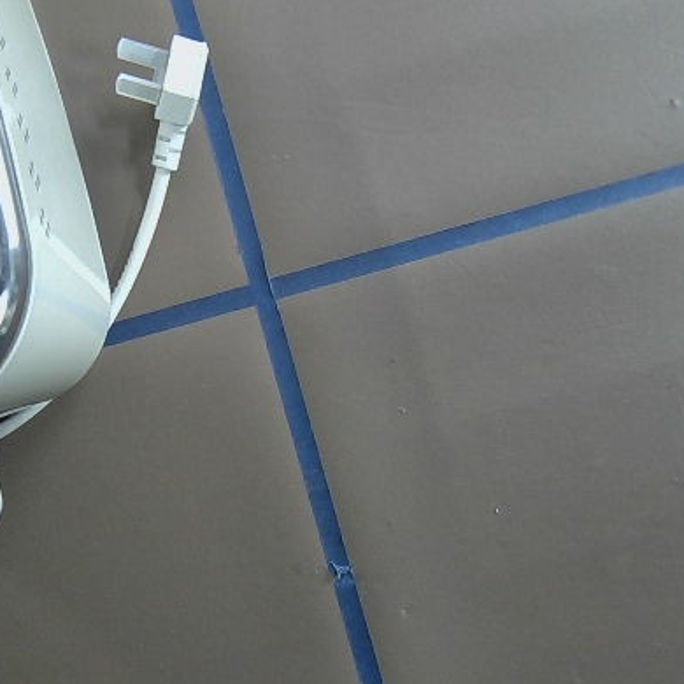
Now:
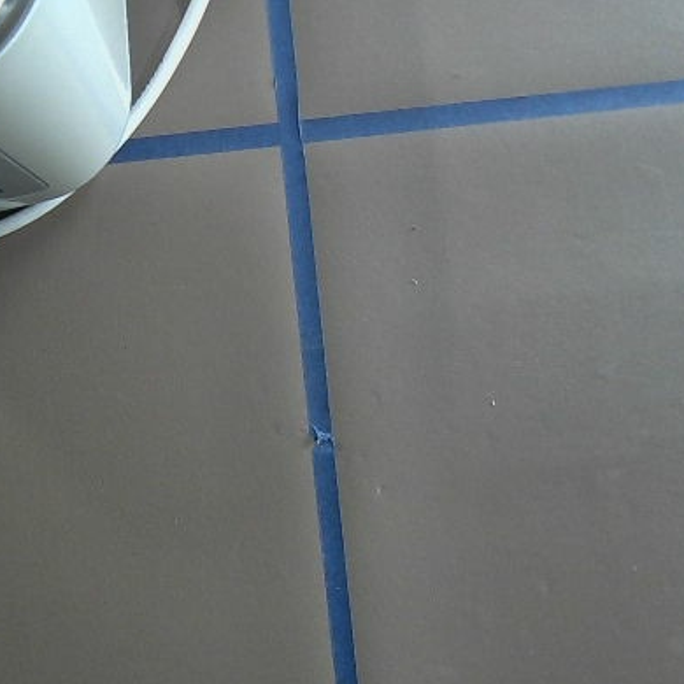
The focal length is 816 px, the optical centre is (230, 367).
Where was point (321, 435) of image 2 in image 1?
[340, 569]
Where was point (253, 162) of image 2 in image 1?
[232, 324]
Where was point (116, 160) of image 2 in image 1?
[105, 345]
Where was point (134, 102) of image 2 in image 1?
[113, 292]
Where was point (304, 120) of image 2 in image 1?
[273, 278]
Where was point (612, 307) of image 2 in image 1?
[592, 402]
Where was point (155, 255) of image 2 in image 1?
[155, 425]
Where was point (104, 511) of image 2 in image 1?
[146, 676]
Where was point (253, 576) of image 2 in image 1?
out of view
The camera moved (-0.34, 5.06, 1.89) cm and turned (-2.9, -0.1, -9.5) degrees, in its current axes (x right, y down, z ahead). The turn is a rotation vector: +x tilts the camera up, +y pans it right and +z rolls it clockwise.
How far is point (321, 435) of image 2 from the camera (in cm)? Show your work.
Same point in image 1: (340, 569)
Lens distortion: small
With the camera's turn undone = (340, 569) rotated by (2.9, 0.1, 9.5) degrees = (309, 541)
Shift in y = 541 − 435 = 106 px
Pixels from centre = 541 − 367 = 174 px
Depth = (focal length × move down − pixels from centre × move ahead) / shift = (816 × 5.06 − 174 × 1.89) / 106 = (4128.96 − 328.86) / 106 = 3800.1 / 106 = 35.9 cm
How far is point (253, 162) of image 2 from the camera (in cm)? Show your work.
Same point in image 1: (232, 324)
Lens distortion: small
With the camera's turn undone = (232, 324) rotated by (2.9, 0.1, 9.5) degrees = (244, 284)
Shift in y = 284 − 162 = 122 px
Pixels from centre = 284 − 367 = -83 px
Depth = (focal length × move down − pixels from centre × move ahead) / shift = (816 × 5.06 − (-83) × 1.89) / 122 = (4128.96 − (-156.87)) / 122 = 4285.83 / 122 = 35.1 cm
